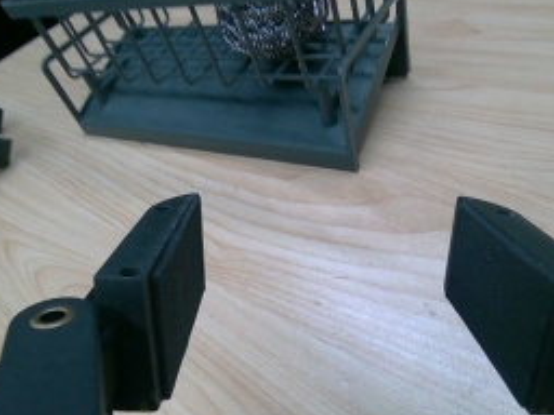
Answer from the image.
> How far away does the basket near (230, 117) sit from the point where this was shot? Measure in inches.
11.5 in
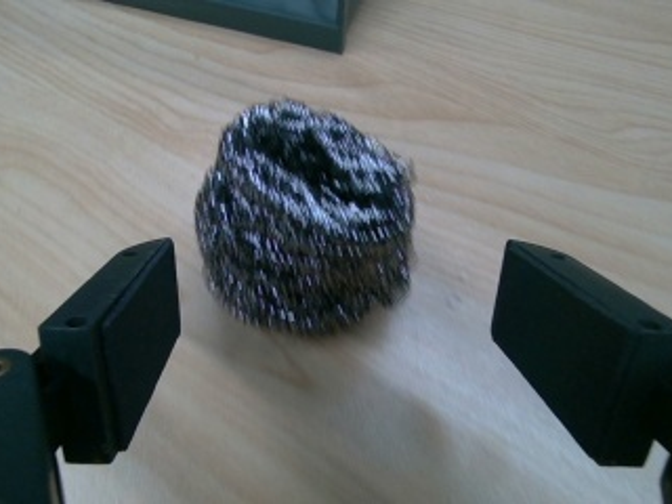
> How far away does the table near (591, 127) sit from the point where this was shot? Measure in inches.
7.6 in
